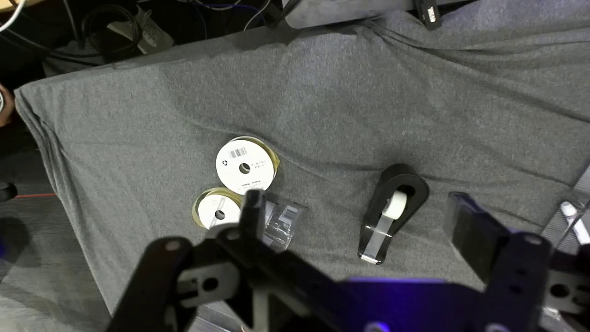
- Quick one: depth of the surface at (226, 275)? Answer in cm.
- 11.3 centimetres.
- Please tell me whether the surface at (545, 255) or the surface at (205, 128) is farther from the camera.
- The surface at (205, 128).
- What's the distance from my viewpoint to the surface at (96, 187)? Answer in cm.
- 66.6 centimetres.
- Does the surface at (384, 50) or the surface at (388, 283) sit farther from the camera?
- The surface at (384, 50).
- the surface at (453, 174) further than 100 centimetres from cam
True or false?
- False.
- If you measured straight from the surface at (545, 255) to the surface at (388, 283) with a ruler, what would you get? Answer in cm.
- 5.1 centimetres.
